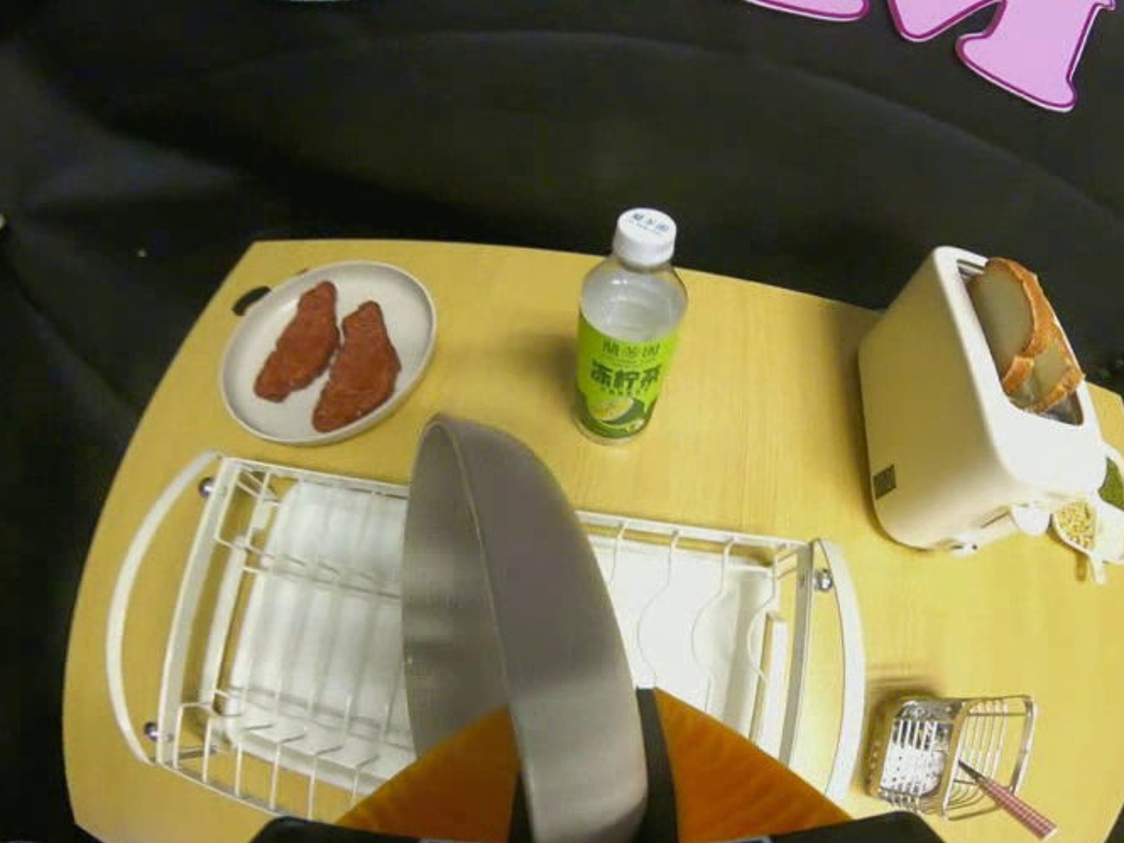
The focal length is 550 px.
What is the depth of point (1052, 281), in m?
0.469
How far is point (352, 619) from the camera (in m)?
0.345
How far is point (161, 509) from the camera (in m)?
0.260
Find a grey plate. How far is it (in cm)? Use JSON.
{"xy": [519, 663], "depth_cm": 9.2}
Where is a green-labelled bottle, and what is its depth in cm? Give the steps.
Pixel: (629, 333)
Edges: (579, 320), (680, 328)
Span in the image = sqrt((680 - 579)**2 + (328 - 320)**2) = 101 px
Real span ~ 5.6 cm
Distance = focal length * real span / span in the image = 550 * 5.6 / 101 = 30.5 cm
